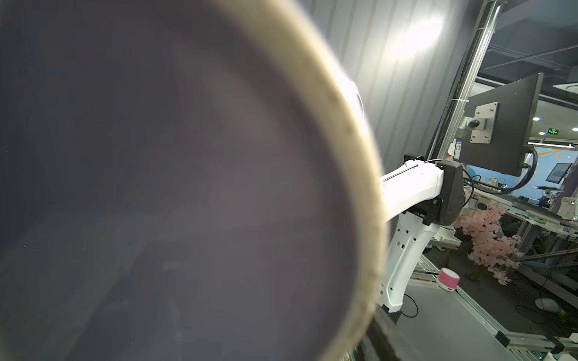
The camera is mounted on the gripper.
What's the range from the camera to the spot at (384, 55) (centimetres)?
61.4 centimetres

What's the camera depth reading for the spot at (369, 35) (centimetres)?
59.6 centimetres

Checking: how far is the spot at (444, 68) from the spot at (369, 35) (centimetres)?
26.8 centimetres

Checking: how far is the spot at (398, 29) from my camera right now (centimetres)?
60.0 centimetres

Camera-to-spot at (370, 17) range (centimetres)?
58.4 centimetres

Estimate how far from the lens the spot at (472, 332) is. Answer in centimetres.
61.6 centimetres

